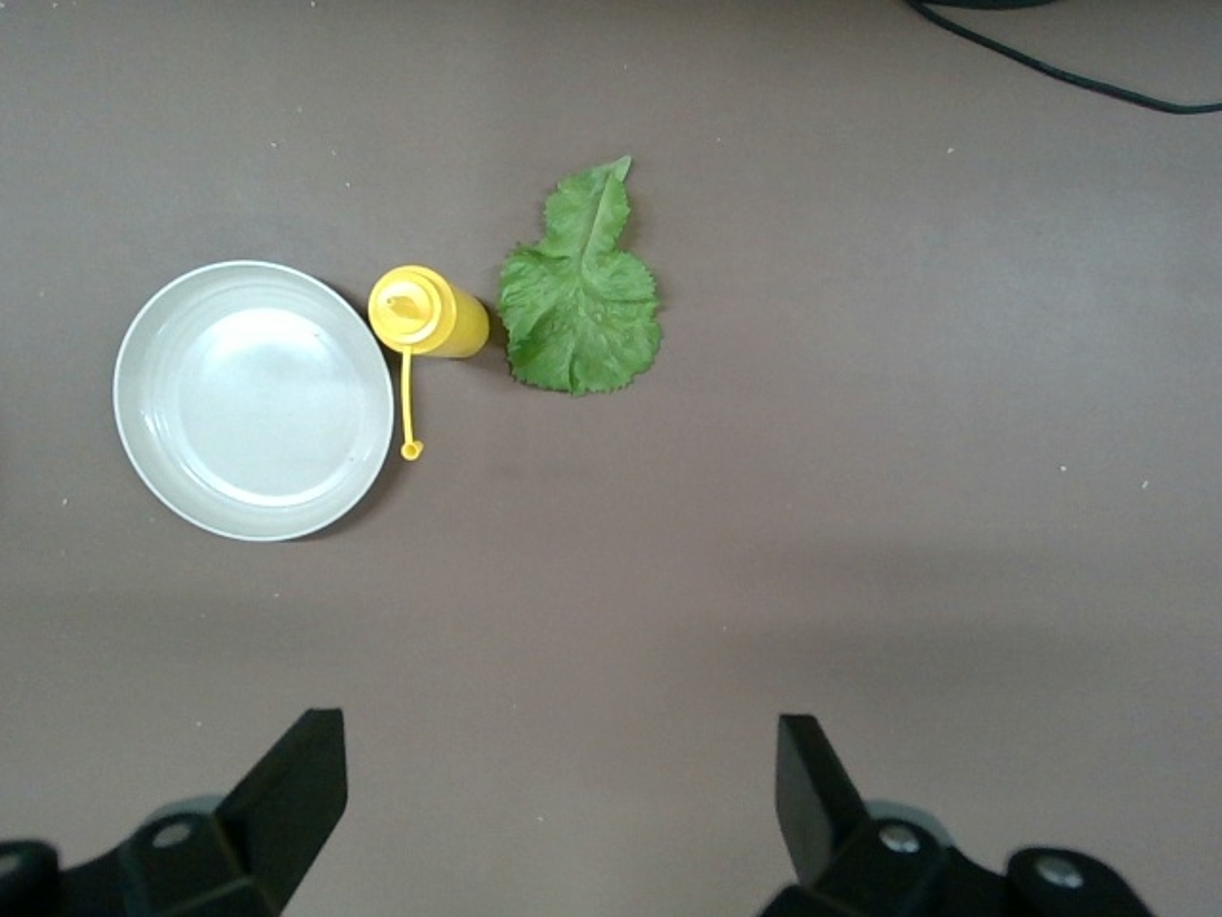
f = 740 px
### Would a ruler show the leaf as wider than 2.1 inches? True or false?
True

